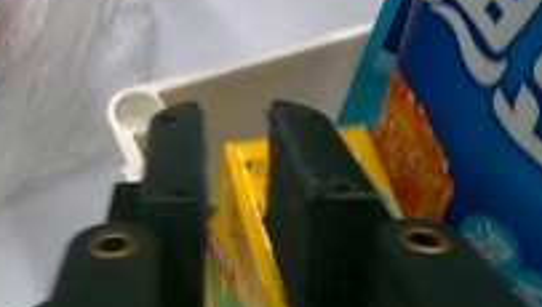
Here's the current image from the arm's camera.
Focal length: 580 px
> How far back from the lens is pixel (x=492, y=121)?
That's 14.8 cm.
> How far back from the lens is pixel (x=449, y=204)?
That's 16.3 cm.
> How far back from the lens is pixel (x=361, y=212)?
That's 7.9 cm.
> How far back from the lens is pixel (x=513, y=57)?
That's 14.2 cm.
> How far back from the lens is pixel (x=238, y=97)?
That's 21.4 cm.
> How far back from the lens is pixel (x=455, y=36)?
That's 15.8 cm.
